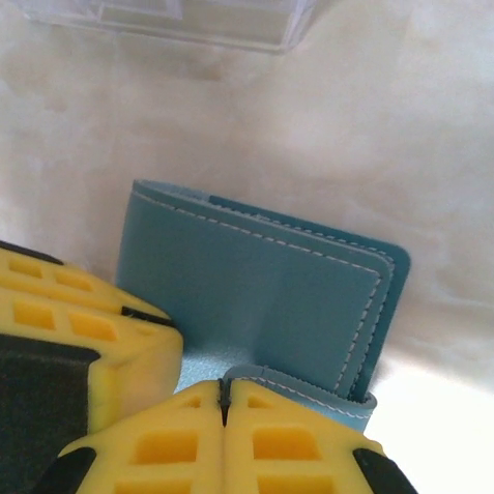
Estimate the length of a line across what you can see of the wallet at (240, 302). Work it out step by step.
Actual size ≈ 7.4 cm
Edge pixels: (117, 272), (385, 338)
Size in pixels = √((385 − 117)² + (338 − 272)²) = 276 px
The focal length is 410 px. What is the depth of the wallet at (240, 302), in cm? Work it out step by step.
Distance from the camera = focal length × actual size / size in pixels = 410 × 7.4 / 276 = 11.0 cm
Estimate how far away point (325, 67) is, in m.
0.107
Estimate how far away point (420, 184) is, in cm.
10.4
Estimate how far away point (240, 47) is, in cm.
11.4
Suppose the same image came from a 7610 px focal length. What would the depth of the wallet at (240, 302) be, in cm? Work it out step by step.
Distance from the camera = focal length × actual size / size in pixels = 7610 × 7.4 / 276 = 204.0 cm
